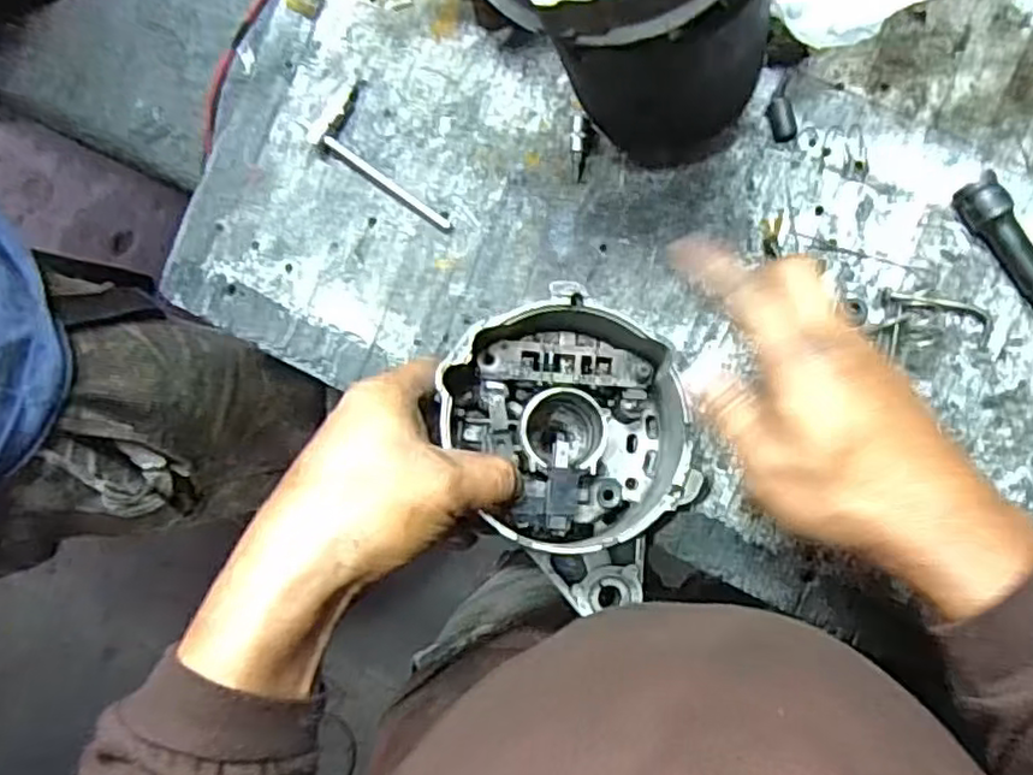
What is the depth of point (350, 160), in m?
0.453
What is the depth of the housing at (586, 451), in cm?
39.7
